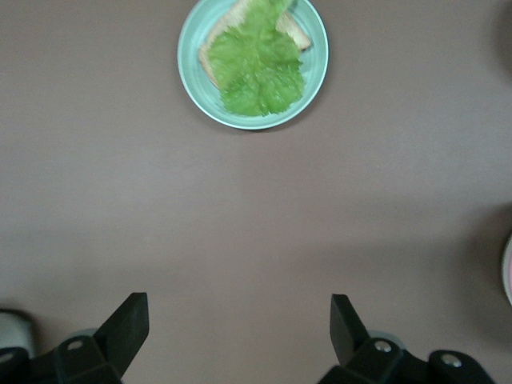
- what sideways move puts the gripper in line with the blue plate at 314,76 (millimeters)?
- right: 83 mm
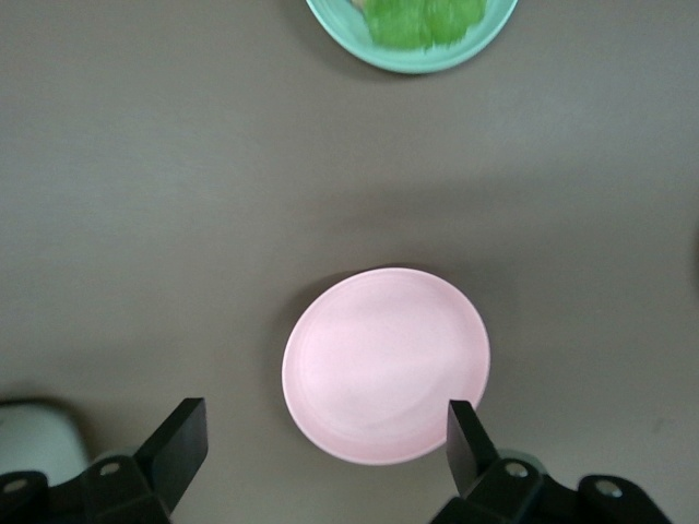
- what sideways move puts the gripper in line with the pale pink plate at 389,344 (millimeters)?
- right: 45 mm
